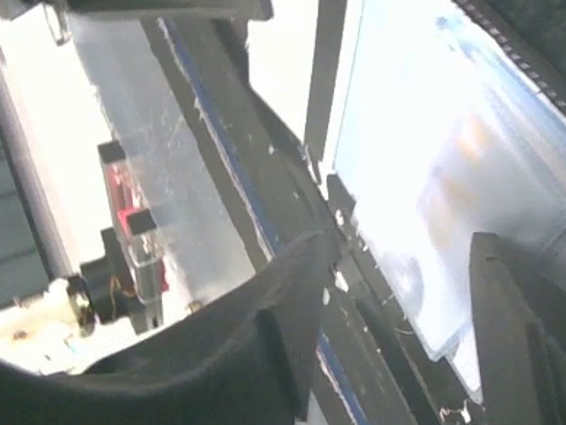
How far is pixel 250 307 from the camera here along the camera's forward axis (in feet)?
0.322

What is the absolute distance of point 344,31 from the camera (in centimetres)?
18.3

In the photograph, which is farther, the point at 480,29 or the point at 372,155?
the point at 372,155

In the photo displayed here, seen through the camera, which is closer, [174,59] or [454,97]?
[454,97]

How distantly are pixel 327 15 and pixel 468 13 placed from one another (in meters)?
0.061

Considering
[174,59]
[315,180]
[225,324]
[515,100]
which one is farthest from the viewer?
[174,59]

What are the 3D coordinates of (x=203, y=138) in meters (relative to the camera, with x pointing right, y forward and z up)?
(-0.050, 0.424, 0.049)

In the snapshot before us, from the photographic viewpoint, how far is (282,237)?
352mm

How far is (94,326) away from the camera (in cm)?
113.6

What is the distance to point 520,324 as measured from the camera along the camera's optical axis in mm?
94

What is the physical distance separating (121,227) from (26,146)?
1727 millimetres

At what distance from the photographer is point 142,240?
2.819 feet

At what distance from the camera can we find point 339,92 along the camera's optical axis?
200mm

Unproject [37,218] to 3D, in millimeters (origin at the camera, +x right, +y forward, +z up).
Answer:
(-844, 2425, -13)

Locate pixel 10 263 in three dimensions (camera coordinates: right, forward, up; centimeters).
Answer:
(-89.2, 234.1, -16.3)

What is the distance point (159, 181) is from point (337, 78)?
0.500 m

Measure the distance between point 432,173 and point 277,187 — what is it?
175mm

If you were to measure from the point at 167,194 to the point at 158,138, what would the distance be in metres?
0.081

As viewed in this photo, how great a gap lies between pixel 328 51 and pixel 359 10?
0.025 metres

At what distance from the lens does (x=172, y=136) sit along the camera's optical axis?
52.6cm

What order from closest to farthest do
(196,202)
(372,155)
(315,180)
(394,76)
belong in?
(394,76), (372,155), (315,180), (196,202)

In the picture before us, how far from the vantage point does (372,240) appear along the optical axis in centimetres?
20.5

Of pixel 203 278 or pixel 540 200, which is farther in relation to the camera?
pixel 203 278
